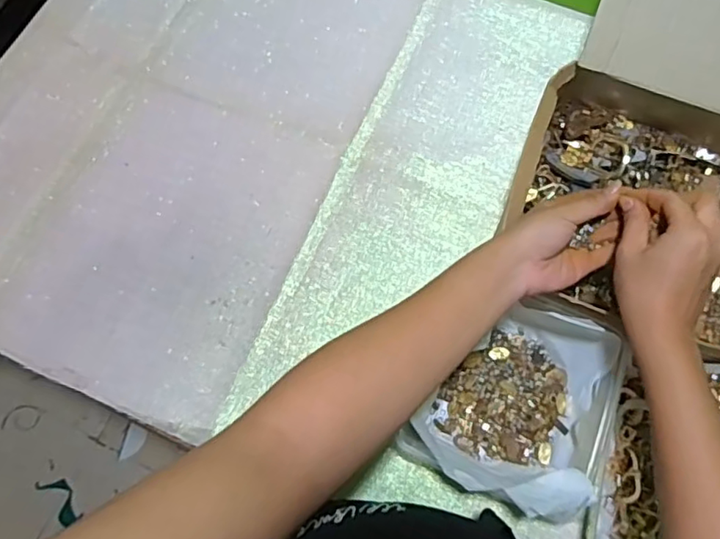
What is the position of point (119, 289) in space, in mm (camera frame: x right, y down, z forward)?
(-240, 15, 620)

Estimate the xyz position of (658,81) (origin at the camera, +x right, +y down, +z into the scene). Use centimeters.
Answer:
(27.4, -17.3, 49.9)

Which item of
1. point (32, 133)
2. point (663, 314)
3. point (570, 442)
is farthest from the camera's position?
point (32, 133)

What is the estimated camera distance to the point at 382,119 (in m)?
0.64

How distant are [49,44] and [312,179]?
367 mm

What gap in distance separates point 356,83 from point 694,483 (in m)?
0.50

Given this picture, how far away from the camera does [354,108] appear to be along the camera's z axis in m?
0.65

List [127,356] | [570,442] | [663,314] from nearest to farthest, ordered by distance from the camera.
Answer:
1. [663,314]
2. [570,442]
3. [127,356]

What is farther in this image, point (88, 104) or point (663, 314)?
point (88, 104)

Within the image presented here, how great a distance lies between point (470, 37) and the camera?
0.66 meters

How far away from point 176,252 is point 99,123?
0.627 feet

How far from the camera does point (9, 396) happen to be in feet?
4.58

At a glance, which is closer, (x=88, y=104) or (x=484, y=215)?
(x=484, y=215)

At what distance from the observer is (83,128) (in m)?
0.67

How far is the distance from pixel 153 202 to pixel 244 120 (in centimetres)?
13.1

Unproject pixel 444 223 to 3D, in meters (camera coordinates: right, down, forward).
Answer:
(0.089, -0.051, 0.606)

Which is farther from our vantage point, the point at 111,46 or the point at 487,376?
the point at 111,46

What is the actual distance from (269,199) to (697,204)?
0.41m

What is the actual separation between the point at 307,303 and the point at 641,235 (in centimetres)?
32.0

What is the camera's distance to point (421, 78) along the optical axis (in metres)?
0.65

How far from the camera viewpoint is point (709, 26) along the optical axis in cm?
47.2

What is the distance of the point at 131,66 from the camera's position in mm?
687

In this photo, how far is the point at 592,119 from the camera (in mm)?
579
